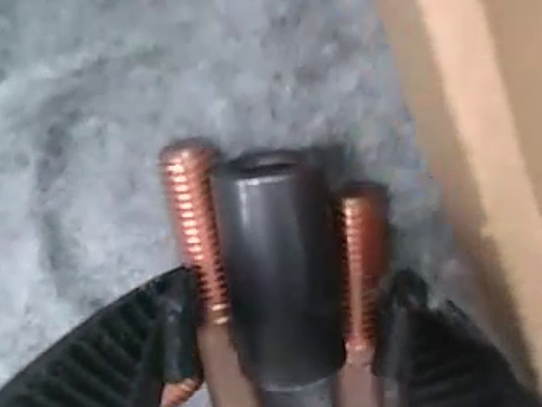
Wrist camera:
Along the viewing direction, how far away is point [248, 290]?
About 12.4 cm from the camera.
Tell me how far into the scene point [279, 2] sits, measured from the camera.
Point [279, 2] sits about 13.7 cm away.
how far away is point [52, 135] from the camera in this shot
I'd estimate 14.2 cm.
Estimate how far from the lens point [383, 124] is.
About 14.7 cm.
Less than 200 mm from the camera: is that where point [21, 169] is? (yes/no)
yes
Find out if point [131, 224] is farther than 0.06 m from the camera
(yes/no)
yes
